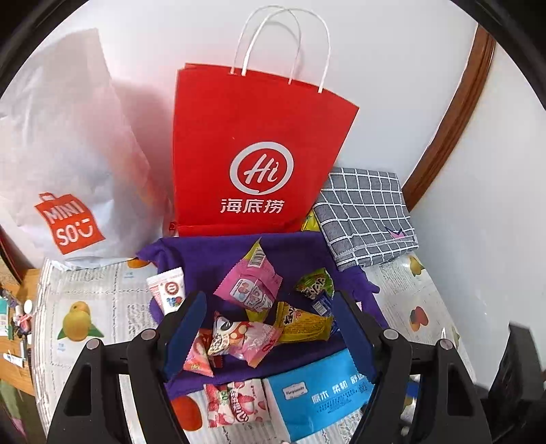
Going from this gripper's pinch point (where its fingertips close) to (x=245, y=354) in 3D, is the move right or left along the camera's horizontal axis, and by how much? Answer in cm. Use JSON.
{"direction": "left", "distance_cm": 2.6}

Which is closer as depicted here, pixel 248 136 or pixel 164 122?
pixel 248 136

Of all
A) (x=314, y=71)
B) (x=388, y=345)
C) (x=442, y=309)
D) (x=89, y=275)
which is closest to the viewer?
(x=388, y=345)

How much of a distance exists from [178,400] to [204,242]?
23.3 centimetres

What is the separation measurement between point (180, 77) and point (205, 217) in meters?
0.201

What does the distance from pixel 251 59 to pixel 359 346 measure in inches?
13.79

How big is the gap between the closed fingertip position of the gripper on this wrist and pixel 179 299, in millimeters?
111

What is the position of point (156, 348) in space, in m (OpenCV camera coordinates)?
(-0.043, 0.043, 0.064)

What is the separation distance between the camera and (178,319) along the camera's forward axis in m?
0.082

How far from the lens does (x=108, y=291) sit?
23.9cm

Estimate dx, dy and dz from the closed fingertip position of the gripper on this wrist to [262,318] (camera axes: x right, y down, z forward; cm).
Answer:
(-0.8, 7.4, 13.7)

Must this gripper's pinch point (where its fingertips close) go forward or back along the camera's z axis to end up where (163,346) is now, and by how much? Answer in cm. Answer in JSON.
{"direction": "back", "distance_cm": 6.6}

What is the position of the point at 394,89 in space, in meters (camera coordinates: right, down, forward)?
(0.275, -0.322, 0.310)

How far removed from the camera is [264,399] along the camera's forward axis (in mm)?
193

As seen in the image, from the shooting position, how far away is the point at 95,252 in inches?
8.55

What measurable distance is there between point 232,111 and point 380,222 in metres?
0.416

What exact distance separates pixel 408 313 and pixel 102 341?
55.4cm

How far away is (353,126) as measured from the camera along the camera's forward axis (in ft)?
1.240

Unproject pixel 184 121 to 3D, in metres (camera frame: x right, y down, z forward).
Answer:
(-0.086, -0.119, 0.179)

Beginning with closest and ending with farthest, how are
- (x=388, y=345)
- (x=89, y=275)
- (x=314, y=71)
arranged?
(x=388, y=345) < (x=89, y=275) < (x=314, y=71)

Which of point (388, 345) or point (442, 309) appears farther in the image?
point (442, 309)

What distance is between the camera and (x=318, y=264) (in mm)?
380

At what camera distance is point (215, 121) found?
0.626 feet

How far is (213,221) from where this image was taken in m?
0.314

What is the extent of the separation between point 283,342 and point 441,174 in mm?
682

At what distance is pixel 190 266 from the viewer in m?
0.306

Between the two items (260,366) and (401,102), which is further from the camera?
(401,102)
